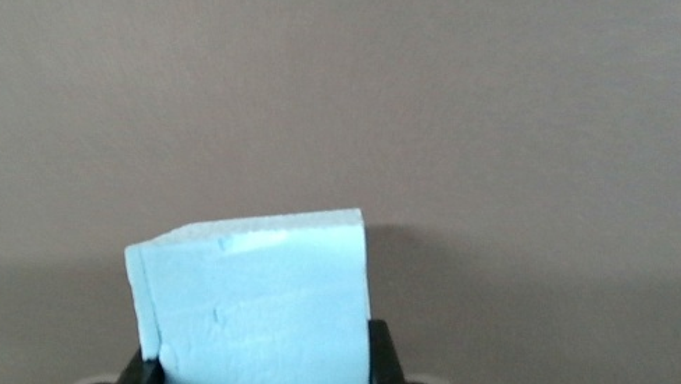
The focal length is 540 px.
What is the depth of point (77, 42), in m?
0.234
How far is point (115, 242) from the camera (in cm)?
23.3
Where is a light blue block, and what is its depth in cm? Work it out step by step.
Pixel: (253, 307)
Edge pixels: (164, 365), (367, 348)
Apparent size = √((367 − 164)² + (365 − 348)²) = 204 px
True size ≈ 5.1 cm
Depth = focal length × true size ÷ apparent size = 540 × 5.1 ÷ 204 = 13.5 cm
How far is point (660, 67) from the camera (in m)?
0.201
